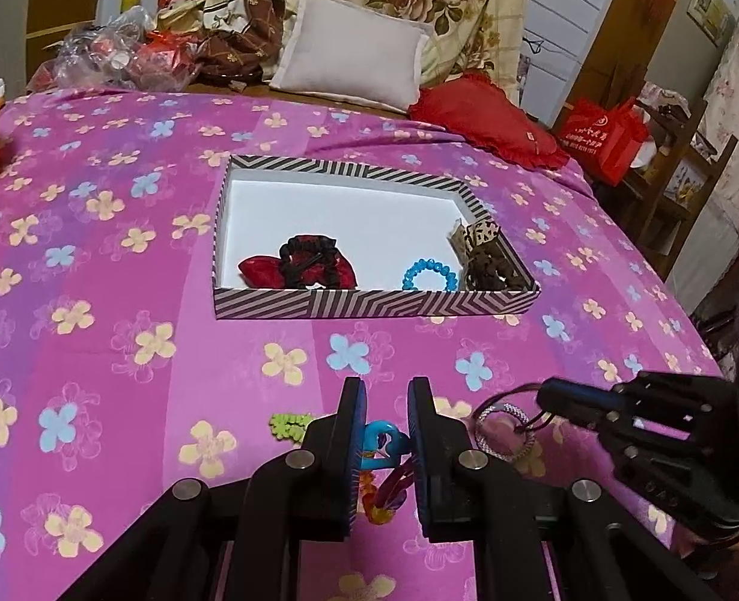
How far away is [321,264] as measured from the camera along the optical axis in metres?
0.34

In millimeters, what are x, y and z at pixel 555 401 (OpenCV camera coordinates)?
(108, 59, 191)

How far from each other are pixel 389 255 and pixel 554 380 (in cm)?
24.3

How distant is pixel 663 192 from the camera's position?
948 mm

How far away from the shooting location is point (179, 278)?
305 millimetres

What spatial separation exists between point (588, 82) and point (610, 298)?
118.2 cm

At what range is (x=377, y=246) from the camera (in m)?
0.41

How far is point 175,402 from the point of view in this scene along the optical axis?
0.758 ft

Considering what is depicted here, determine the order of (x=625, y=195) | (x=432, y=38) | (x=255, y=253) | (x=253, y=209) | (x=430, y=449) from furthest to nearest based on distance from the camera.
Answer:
(x=625, y=195) → (x=432, y=38) → (x=253, y=209) → (x=255, y=253) → (x=430, y=449)

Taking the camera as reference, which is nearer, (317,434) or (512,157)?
(317,434)

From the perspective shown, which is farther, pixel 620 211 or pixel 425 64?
pixel 620 211

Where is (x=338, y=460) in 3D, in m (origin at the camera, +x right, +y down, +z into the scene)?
(-0.007, 0.037, 0.080)

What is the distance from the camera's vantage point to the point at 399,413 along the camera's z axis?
0.901ft

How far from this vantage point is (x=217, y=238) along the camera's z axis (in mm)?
309

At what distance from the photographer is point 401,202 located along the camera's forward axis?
486mm

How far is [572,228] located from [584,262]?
115 millimetres

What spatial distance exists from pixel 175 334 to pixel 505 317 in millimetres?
325

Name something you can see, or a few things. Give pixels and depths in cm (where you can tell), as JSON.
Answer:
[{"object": "bed", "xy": [106, 311], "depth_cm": 25.9}, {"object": "box", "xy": [376, 304], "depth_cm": 31.8}, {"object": "ring bracelet", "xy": [501, 433]}, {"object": "bright blue beaded bracelet", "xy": [431, 276]}]
